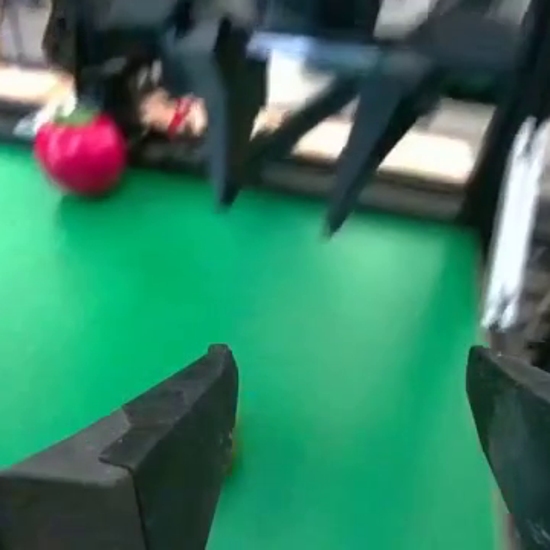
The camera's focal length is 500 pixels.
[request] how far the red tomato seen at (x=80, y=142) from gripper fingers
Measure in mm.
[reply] 379 millimeters.
